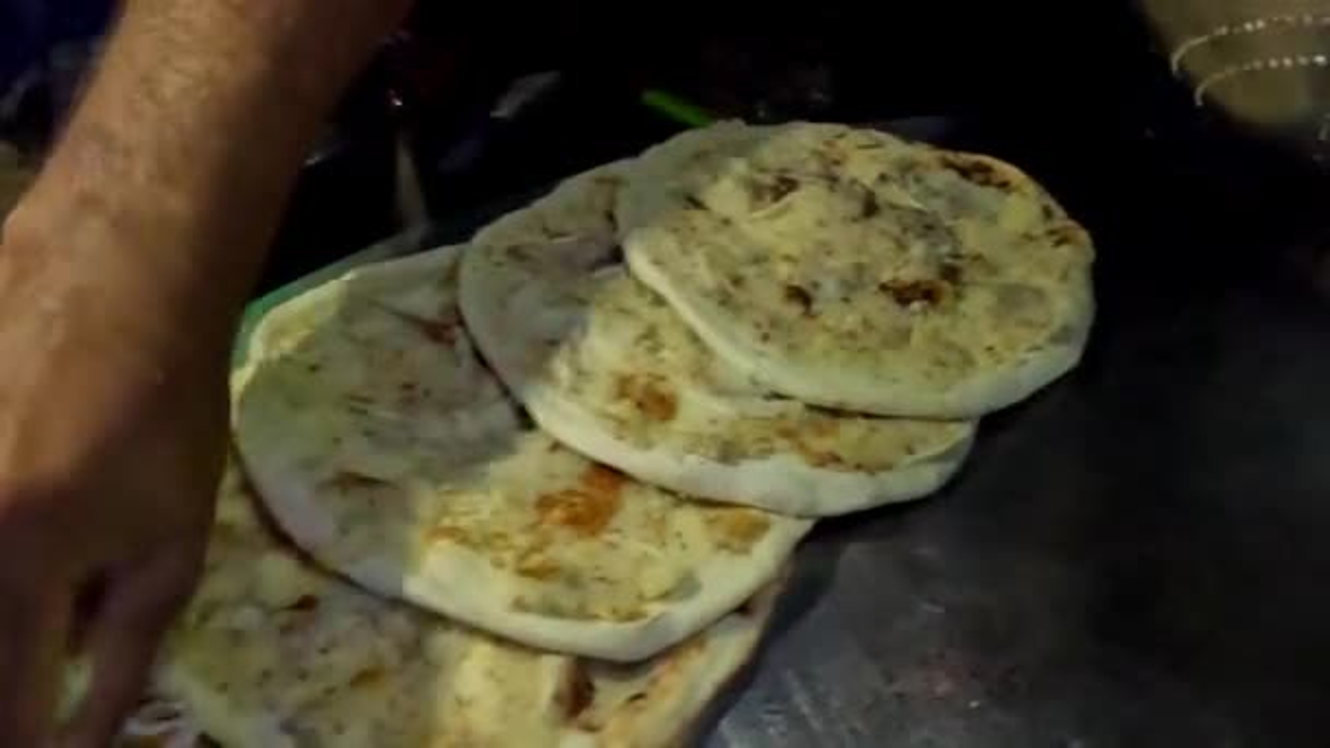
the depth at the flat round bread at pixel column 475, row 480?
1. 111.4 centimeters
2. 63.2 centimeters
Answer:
1. 111.4 centimeters
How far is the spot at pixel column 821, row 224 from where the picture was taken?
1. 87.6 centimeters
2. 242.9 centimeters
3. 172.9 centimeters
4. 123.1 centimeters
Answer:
4. 123.1 centimeters
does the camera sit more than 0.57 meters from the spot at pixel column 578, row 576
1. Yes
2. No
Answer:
1. Yes
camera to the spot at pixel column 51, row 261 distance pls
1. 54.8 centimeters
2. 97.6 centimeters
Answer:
2. 97.6 centimeters
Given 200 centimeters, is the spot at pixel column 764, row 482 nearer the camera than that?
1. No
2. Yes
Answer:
2. Yes
